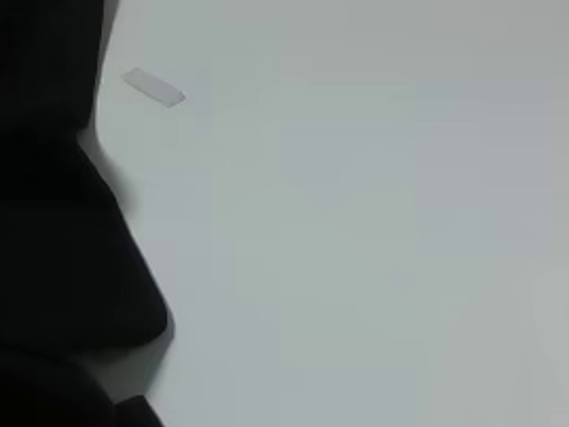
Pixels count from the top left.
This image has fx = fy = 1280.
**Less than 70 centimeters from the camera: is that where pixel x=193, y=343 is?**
Yes

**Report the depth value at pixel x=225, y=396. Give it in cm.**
47.6 centimeters

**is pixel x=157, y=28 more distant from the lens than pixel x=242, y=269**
Yes

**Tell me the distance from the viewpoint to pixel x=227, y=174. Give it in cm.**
56.1 centimeters

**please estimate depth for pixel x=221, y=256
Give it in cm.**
52.6 centimeters

